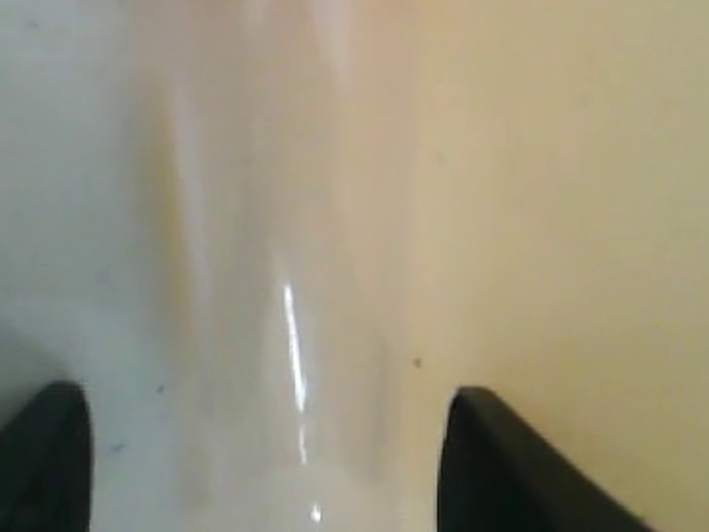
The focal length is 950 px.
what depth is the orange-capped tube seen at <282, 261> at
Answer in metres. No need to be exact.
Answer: Maybe 0.12m.
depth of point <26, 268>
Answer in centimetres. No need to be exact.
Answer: About 10cm from the camera.
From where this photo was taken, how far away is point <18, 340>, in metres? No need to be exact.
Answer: Somewhere near 0.11m.
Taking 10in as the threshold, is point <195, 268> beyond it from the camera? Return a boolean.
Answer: false
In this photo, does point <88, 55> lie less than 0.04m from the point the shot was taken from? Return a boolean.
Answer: false
